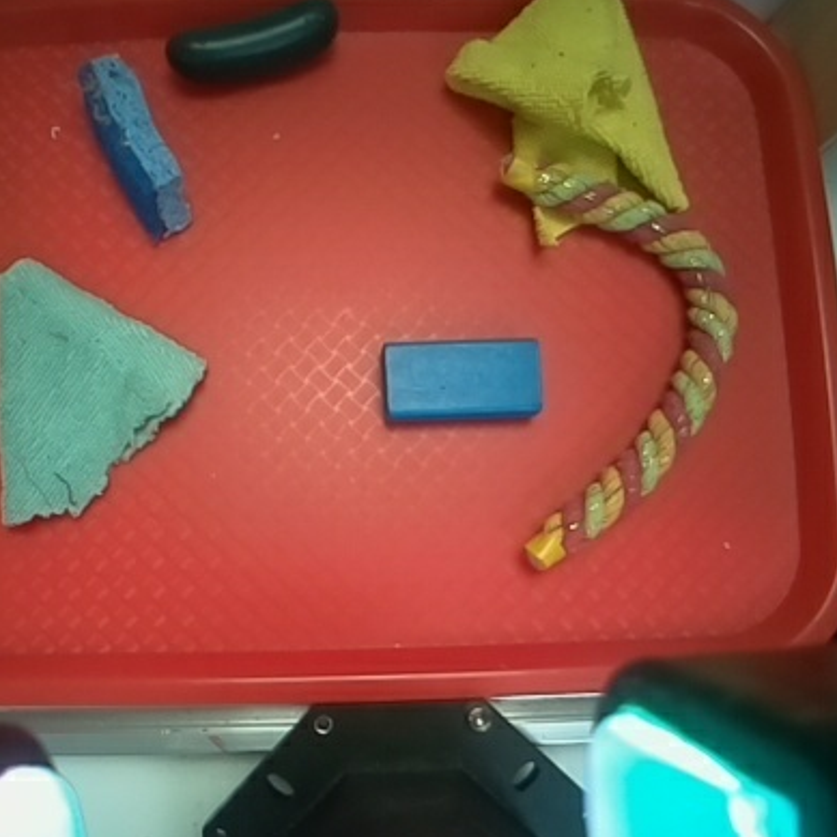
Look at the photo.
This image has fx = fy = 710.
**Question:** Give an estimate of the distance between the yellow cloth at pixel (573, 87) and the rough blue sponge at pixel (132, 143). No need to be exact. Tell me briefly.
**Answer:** Roughly 17 centimetres.

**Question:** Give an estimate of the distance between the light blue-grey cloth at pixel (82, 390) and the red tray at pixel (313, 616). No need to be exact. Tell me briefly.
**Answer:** Roughly 13 centimetres.

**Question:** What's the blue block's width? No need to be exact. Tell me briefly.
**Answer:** roughly 3 centimetres

